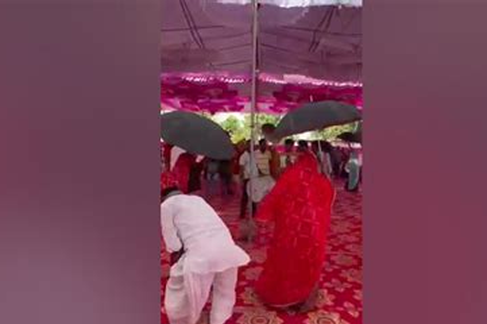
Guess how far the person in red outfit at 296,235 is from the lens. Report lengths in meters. 4.94 meters
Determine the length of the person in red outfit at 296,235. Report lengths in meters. 1.67 meters
